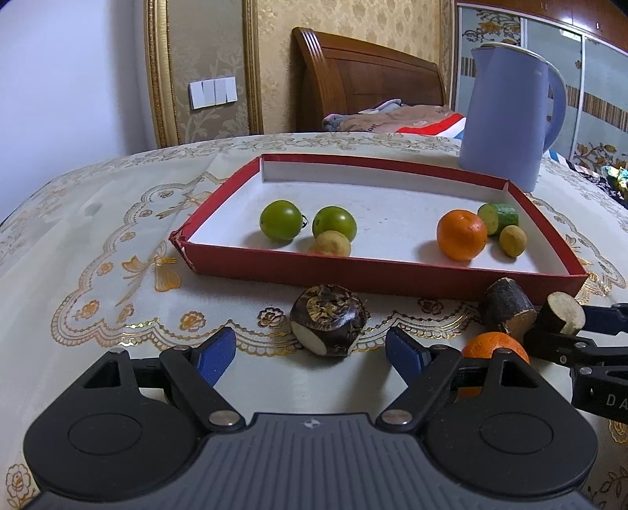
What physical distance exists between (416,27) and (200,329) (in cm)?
251.6

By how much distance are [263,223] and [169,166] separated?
317 mm

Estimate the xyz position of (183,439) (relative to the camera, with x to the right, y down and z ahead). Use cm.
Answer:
(-2.7, 3.8, 5.0)

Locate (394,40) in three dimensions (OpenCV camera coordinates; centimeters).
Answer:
(55.5, -146.4, 149.0)

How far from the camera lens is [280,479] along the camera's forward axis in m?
0.042

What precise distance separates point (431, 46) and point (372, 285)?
9.057 feet

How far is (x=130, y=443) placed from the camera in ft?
0.146

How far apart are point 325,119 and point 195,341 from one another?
1.096 metres

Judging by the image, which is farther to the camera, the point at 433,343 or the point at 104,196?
the point at 104,196

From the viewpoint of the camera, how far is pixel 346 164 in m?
0.330

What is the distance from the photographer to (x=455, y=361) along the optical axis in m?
0.085

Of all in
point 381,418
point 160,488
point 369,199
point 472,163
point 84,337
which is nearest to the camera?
point 160,488

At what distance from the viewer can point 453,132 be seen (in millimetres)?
1338

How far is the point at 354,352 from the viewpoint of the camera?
0.160m

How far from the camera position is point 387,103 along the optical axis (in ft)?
4.574

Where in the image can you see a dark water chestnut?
[328,320]

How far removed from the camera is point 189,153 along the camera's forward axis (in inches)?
19.61

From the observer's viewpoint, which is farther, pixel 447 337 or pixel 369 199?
pixel 369 199
